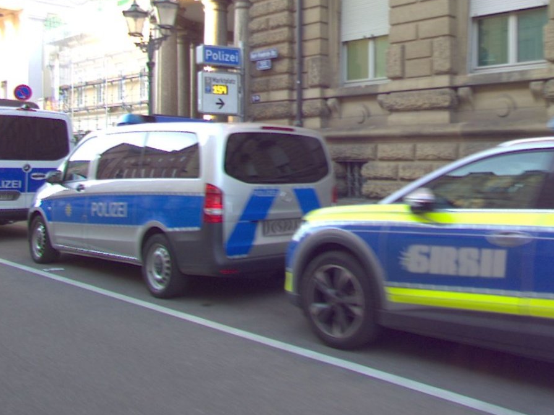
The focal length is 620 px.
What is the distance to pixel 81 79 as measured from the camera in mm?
55632

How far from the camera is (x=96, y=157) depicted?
8103 millimetres

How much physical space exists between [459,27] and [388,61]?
1.60 metres

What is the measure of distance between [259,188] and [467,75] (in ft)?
21.5

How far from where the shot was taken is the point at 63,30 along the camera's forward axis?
54.5 metres

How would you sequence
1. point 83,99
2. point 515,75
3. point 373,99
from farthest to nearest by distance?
point 83,99 → point 373,99 → point 515,75

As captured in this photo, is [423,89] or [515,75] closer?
[515,75]

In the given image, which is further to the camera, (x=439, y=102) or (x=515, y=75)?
(x=439, y=102)

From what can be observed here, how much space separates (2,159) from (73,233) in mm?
4159

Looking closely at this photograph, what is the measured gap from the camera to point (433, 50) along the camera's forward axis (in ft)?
37.6

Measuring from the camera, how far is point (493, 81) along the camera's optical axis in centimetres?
1059

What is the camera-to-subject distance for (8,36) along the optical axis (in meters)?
67.0

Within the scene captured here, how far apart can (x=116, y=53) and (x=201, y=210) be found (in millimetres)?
47953

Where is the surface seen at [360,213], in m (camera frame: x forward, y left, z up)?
(4.69, -0.64, -0.05)

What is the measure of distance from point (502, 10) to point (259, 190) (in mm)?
7027

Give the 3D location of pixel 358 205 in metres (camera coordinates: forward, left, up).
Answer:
(5.26, -0.70, 0.02)

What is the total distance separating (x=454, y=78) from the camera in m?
11.2

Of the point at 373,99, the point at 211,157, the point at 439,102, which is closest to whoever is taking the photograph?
the point at 211,157

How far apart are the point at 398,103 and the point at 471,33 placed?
1.96 metres

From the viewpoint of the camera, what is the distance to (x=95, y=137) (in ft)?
26.3

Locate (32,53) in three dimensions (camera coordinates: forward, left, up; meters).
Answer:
(63.65, 23.60, 14.87)

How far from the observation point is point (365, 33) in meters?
13.4

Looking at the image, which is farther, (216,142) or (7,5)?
(7,5)
